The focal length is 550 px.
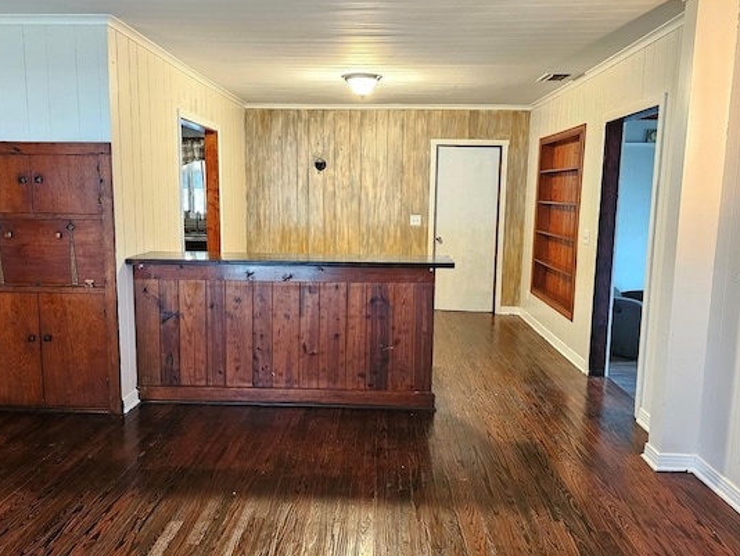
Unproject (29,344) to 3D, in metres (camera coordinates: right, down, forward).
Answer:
(-2.16, 0.42, 3.38)

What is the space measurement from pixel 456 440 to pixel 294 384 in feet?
3.73

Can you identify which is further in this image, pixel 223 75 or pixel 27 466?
pixel 223 75

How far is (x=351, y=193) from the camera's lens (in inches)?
251

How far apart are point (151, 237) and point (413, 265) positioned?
1883 mm

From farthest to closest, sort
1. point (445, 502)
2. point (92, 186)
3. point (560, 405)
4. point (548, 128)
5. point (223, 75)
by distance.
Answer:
point (548, 128), point (223, 75), point (560, 405), point (92, 186), point (445, 502)

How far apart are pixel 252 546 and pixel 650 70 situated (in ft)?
11.7

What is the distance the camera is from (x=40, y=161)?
10.5 ft

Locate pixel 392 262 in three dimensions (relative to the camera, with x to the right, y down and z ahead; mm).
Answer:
(145, -99, 3557)

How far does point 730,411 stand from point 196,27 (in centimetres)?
354

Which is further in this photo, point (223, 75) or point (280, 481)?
point (223, 75)

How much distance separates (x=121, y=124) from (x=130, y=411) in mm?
1836

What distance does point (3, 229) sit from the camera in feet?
10.7

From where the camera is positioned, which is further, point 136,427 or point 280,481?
point 136,427

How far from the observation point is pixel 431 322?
3.63 meters

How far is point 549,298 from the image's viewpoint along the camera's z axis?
221 inches

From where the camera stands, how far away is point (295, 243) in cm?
645

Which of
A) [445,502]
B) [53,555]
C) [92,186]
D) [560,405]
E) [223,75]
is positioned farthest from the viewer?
[223,75]

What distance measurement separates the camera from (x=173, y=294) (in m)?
3.59

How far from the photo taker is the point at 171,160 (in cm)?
414

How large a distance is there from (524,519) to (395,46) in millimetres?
2956

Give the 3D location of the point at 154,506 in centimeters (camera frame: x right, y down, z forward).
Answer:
(-97, 103, 242)

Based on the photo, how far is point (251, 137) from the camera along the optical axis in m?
6.30
